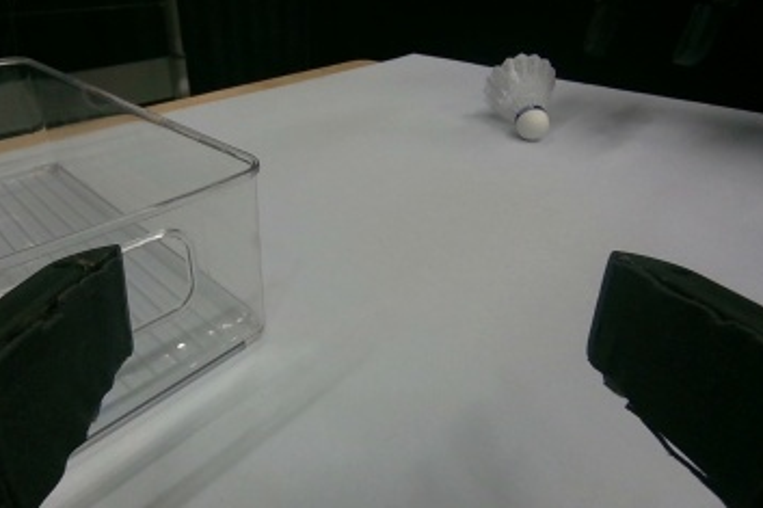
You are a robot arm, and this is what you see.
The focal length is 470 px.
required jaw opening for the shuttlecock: 2.4 in
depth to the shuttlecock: 16.3 in
